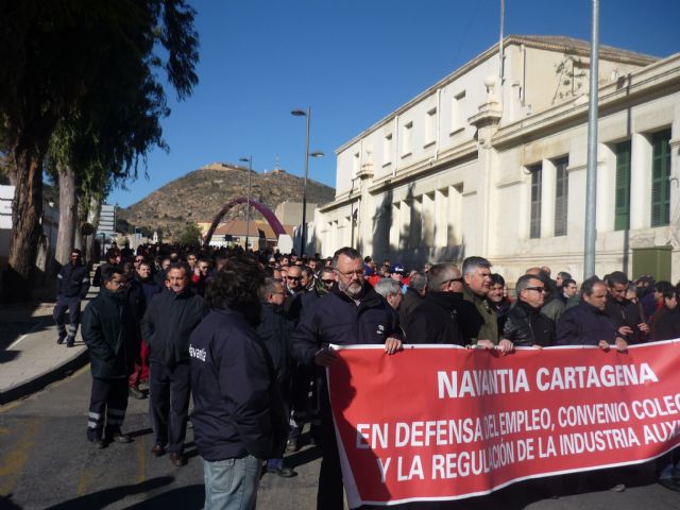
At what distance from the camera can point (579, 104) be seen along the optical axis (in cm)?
1842

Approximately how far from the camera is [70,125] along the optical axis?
2075 cm

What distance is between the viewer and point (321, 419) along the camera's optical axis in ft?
15.7

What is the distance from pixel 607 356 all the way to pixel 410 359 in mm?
1997

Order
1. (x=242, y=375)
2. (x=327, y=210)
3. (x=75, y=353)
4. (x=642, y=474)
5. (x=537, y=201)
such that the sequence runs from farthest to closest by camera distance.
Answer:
(x=327, y=210) > (x=537, y=201) > (x=75, y=353) > (x=642, y=474) > (x=242, y=375)

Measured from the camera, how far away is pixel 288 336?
6102 millimetres

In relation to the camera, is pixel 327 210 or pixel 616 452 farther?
pixel 327 210

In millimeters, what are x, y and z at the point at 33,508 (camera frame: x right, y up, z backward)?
(-2223, -1837, -5078)

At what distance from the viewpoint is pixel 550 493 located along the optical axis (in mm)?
5480

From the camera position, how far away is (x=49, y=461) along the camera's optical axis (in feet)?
20.3

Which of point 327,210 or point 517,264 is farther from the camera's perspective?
point 327,210

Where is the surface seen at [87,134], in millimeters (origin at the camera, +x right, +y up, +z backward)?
(-7634, 3648, -21188)

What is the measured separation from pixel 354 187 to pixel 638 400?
34.6m

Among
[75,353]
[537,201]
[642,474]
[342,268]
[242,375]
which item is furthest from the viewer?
[537,201]

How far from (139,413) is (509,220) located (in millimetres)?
15908

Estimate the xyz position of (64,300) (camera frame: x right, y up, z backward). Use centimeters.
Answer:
(-496, -81, -1260)

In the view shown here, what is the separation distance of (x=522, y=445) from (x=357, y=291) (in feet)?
5.73

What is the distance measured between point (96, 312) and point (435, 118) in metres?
25.3

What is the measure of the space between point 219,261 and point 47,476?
16.2ft

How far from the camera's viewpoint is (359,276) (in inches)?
191

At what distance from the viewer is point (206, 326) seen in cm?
355

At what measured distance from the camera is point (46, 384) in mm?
9719

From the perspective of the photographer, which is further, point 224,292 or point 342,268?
point 342,268
